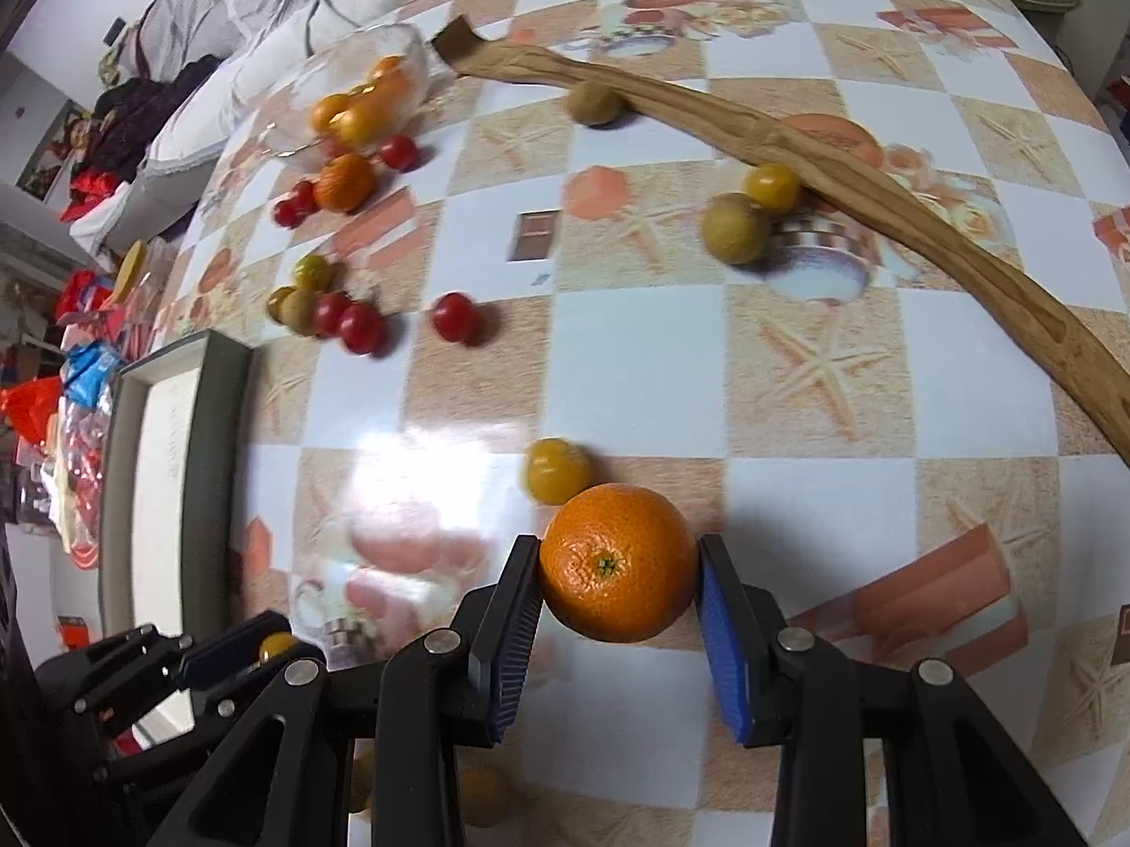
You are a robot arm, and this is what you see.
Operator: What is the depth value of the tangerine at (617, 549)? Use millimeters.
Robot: roughly 101 millimeters
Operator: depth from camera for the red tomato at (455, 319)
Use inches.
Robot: roughly 7 inches
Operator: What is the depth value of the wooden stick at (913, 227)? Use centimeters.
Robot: roughly 14 centimeters
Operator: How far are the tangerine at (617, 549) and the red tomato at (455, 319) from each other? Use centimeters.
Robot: roughly 12 centimeters
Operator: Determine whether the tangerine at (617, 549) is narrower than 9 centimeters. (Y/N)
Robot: Y
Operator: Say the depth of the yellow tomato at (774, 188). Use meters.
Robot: roughly 0.15 meters
